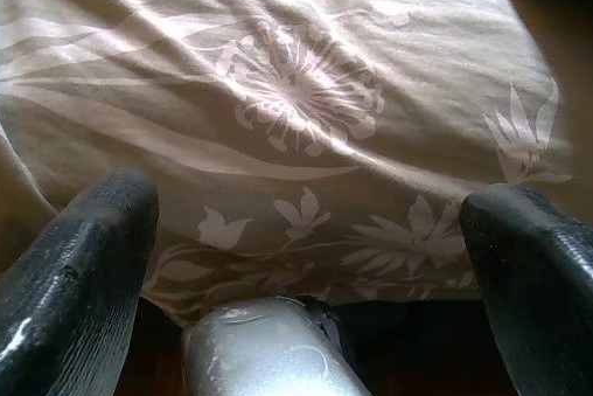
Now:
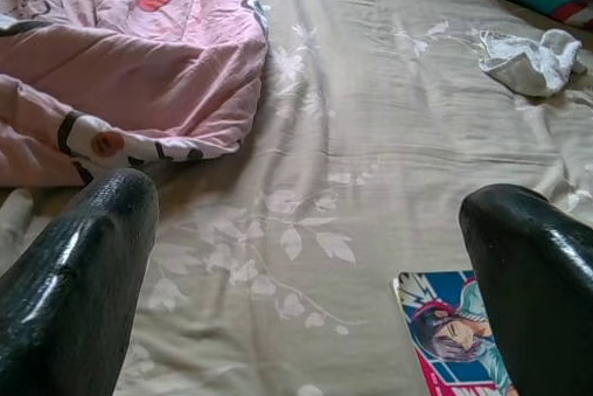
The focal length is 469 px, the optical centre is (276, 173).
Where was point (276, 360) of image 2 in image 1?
out of view
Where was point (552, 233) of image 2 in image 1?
on the gripper
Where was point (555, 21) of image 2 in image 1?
out of view
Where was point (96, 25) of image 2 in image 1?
out of view
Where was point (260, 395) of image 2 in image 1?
[327, 4]
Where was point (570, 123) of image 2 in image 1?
out of view
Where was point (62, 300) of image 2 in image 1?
on the gripper
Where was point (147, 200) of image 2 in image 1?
on the gripper
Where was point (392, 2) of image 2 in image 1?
out of view
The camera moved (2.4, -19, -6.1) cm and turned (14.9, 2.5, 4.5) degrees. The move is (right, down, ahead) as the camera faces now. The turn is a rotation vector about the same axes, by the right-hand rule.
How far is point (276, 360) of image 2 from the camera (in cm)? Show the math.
Match in image 1: out of view, so can't triangulate
Depth by eye ≈ 36.3 cm
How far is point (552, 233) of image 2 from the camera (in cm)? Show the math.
Match in image 1: it moves with the camera, so can't triangulate
Depth by eye ≈ 7.3 cm
